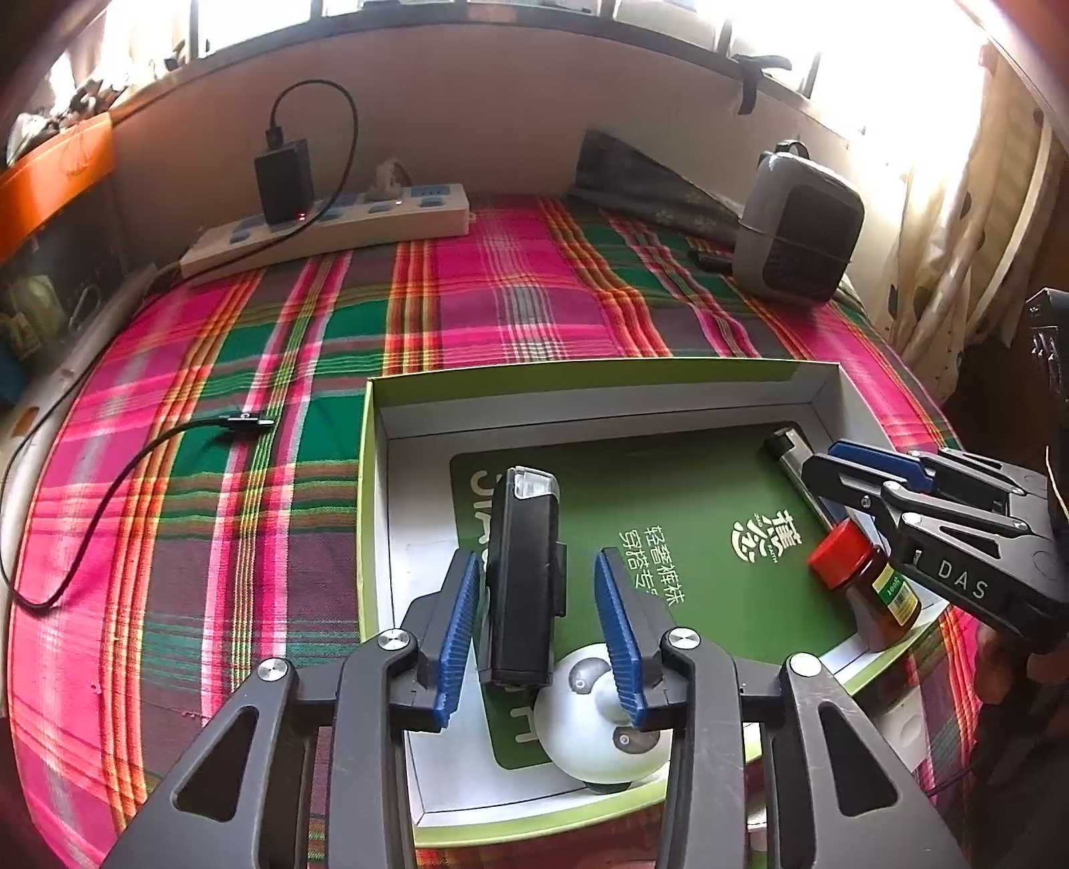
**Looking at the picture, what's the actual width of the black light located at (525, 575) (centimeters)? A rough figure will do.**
roughly 2 centimeters

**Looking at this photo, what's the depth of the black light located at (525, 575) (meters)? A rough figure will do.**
Estimated at 0.11 meters.

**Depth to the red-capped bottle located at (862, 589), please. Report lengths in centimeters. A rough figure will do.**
Approximately 12 centimeters.

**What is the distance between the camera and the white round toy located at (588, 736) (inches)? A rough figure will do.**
It's roughly 4 inches from the lens.

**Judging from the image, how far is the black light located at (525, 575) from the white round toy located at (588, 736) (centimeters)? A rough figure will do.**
My estimate is 5 centimeters.

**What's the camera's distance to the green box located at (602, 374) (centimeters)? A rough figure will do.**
Maybe 16 centimeters.

